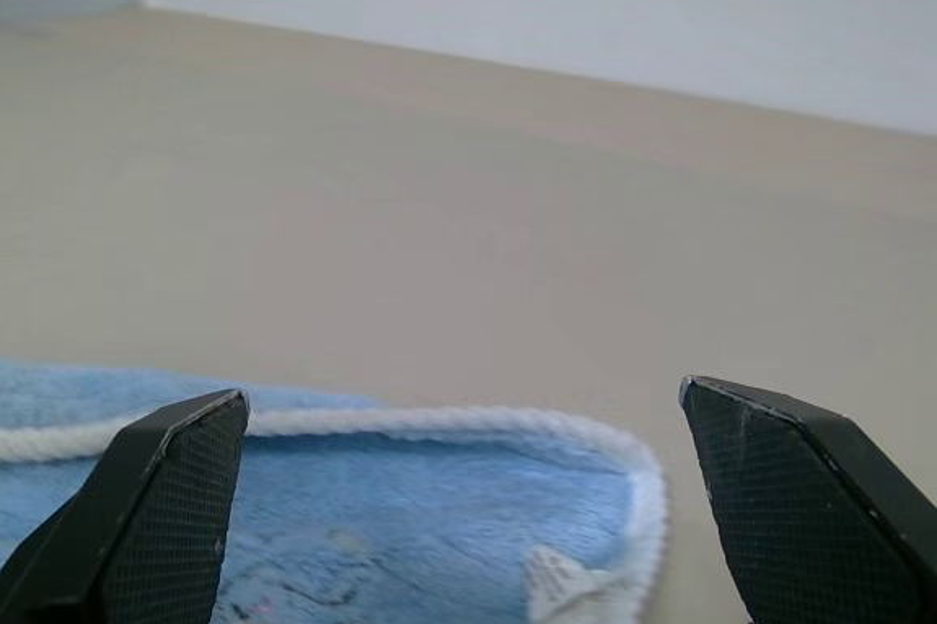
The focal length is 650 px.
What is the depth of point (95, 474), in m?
0.068
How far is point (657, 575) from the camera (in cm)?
14.8
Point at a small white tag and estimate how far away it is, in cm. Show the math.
Position in the image: (566, 592)
Edges: (527, 583), (598, 612)
Apparent size = √((598 - 527)² + (612 - 583)²) = 77 px
True size ≈ 1.6 cm
Distance from the camera = focal length · true size / apparent size = 650 · 1.6 / 77 = 13.5 cm
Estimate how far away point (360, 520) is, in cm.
16.2
